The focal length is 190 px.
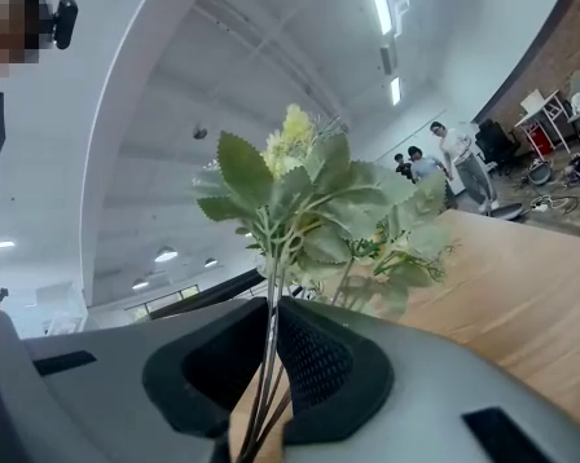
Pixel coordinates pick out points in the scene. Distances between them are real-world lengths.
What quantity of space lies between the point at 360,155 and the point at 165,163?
4.950 m

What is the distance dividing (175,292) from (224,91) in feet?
20.940

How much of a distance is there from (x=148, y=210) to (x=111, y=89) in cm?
366.0

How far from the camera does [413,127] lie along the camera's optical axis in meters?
4.205

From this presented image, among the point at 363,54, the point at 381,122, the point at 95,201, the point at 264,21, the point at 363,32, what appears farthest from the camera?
the point at 381,122

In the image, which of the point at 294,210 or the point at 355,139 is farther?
the point at 355,139

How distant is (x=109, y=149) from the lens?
3.058 ft

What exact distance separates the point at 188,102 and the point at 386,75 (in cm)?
341.8

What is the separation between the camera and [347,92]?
11.872 feet

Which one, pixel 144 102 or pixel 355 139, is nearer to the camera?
pixel 144 102

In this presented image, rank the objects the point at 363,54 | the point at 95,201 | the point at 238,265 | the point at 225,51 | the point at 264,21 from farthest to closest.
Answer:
the point at 238,265, the point at 363,54, the point at 225,51, the point at 264,21, the point at 95,201

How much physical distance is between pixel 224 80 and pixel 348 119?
11.959 ft

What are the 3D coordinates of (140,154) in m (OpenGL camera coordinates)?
(-2.396, 1.170, -2.452)

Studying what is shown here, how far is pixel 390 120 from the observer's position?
4460 mm

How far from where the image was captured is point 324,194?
11.2cm

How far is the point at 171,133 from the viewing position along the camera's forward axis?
2.470m

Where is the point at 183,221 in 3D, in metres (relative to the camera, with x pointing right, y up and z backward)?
(-2.812, 0.197, -4.732)

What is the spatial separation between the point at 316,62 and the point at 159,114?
102.71 inches

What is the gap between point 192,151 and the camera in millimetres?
3098

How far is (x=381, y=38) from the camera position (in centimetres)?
182.2

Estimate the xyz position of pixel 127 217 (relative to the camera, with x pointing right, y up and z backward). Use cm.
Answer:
(-342.0, 17.9, -335.6)

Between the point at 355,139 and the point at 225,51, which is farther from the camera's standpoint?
the point at 355,139

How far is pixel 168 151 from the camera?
2776 millimetres
